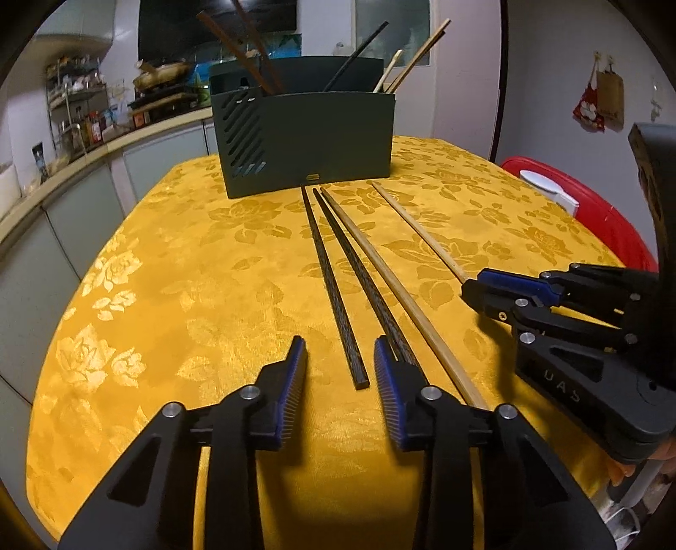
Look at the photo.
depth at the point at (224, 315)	14.9 cm
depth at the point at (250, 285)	16.9 cm
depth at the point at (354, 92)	23.2 cm
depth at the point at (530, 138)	137.8 cm
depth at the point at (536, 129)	128.4 cm
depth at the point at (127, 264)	19.3 cm
